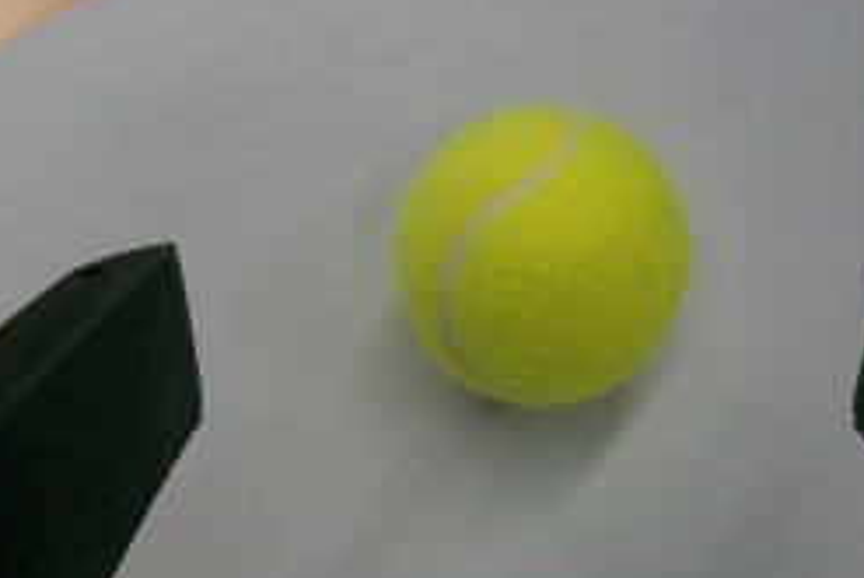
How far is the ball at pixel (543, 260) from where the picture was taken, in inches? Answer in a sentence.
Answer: The camera sees the ball at pixel (543, 260) at a depth of 5.7 inches.
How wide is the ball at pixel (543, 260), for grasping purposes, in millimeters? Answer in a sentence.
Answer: To fit around the ball at pixel (543, 260), the fingers should spread 62 millimeters.
